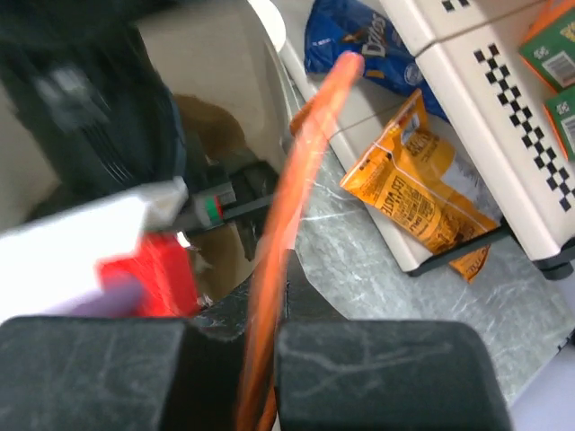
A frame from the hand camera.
**Question:** Roughly how much farther back than the surface at (464, 110) is the surface at (503, 311)? [centimetres]
**Answer:** 25cm

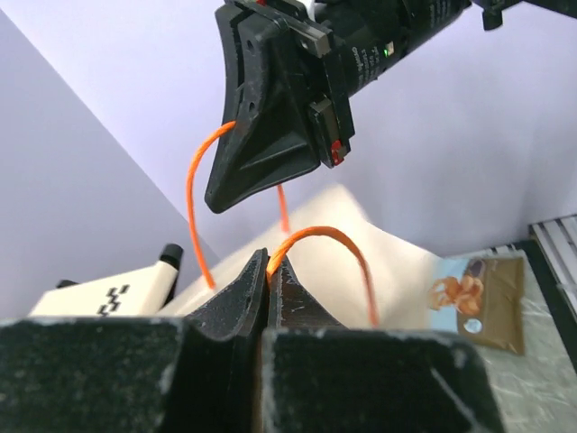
**Question:** Roughly how much farther back than the surface at (252, 98) is the surface at (138, 59)? [centimetres]
**Answer:** 41cm

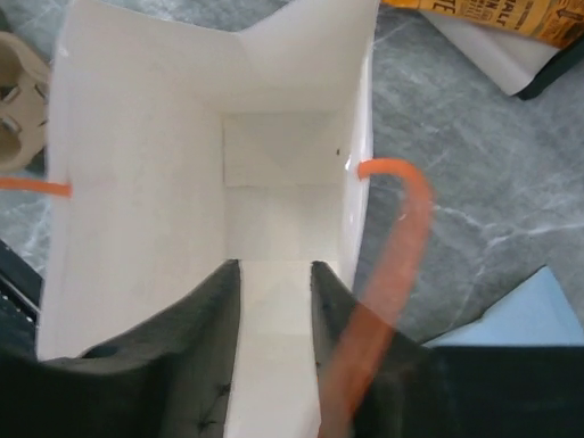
**Question:** Roughly how much farther back than the surface at (212, 288) is the surface at (304, 294)? [centimetres]
**Answer:** 30cm

